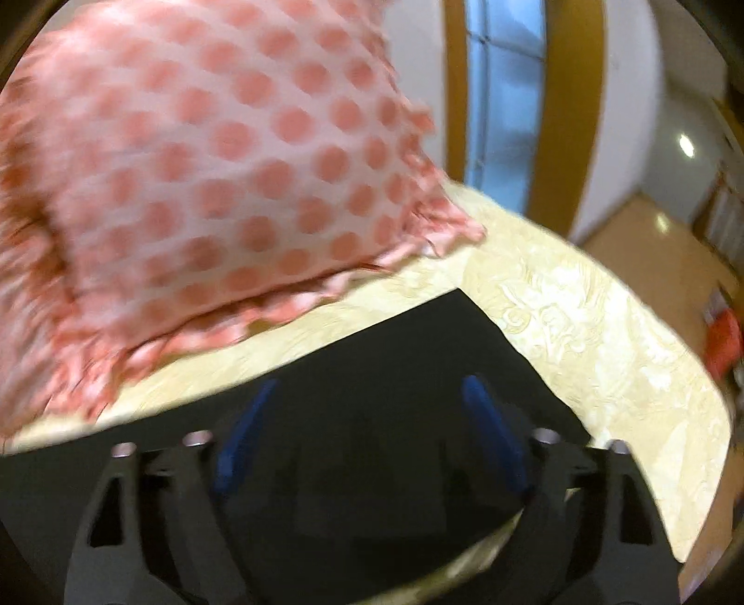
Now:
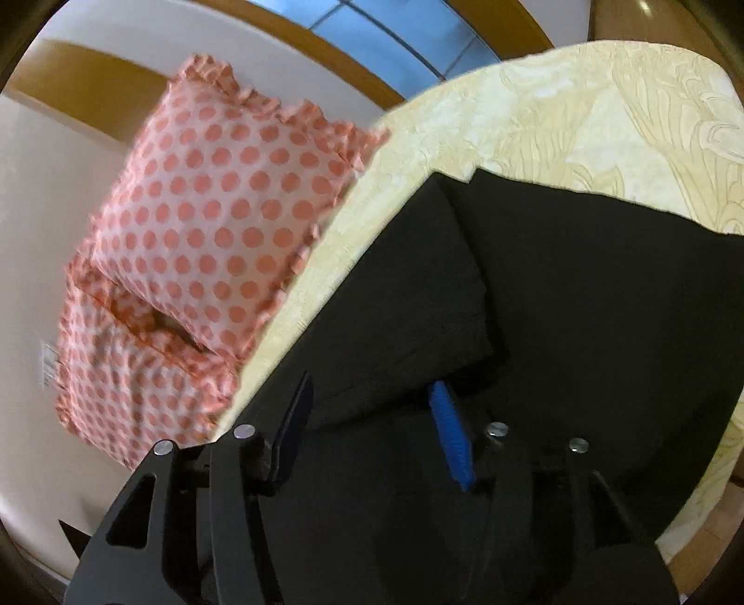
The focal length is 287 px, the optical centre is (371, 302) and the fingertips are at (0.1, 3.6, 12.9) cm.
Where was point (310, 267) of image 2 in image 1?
[297, 324]
